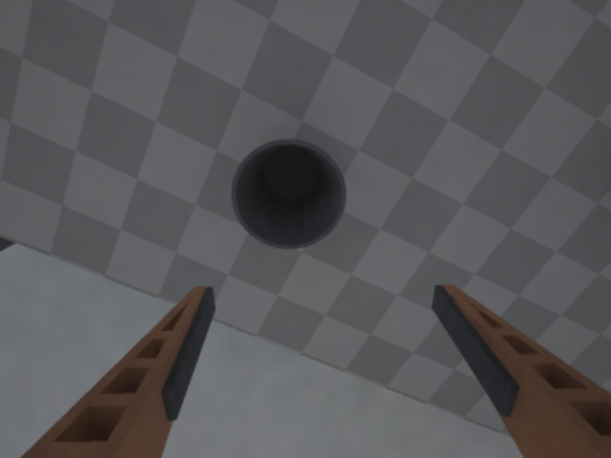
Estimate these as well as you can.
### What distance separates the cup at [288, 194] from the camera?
290 mm.

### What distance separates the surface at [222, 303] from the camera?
337 mm.

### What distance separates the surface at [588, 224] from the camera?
312 mm.

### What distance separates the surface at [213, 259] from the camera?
317 mm.

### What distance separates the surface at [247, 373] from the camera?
737 mm.

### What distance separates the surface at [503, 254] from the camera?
322 mm.

